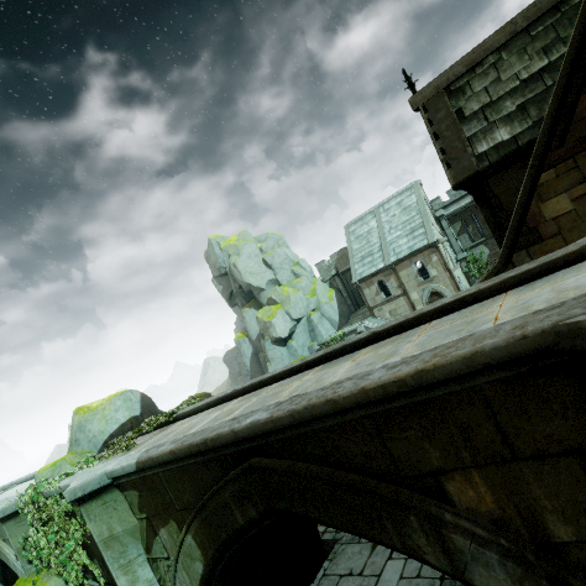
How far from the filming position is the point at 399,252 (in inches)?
1437

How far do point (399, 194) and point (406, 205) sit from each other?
168 cm

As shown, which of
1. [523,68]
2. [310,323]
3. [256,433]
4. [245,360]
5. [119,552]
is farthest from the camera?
[245,360]

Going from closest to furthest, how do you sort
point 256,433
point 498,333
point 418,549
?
point 498,333 < point 418,549 < point 256,433

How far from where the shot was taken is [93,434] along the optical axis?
47.0ft

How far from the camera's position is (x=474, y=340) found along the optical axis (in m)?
3.66

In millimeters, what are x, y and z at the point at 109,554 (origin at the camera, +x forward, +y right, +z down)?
(7422, -3586, 5120)

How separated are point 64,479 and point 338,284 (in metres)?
37.9

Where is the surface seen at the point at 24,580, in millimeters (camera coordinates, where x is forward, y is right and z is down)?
(10177, -7248, 7764)

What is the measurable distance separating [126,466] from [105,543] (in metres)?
1.99

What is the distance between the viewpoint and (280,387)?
8.37 meters

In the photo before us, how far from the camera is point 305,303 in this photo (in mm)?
43327

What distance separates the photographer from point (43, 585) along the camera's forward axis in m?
9.36

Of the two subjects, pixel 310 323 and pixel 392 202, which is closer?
pixel 392 202

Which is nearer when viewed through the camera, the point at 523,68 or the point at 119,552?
the point at 119,552

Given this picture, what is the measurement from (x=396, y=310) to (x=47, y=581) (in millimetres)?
32873

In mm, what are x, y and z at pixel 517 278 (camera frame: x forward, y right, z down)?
(6229, 3494, -203)

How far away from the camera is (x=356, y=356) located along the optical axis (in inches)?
293

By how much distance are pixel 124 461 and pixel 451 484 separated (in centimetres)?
592

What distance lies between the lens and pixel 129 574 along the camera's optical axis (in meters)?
7.44

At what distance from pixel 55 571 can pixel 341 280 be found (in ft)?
126

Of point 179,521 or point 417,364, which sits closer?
point 417,364

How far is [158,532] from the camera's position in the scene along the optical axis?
23.2 ft
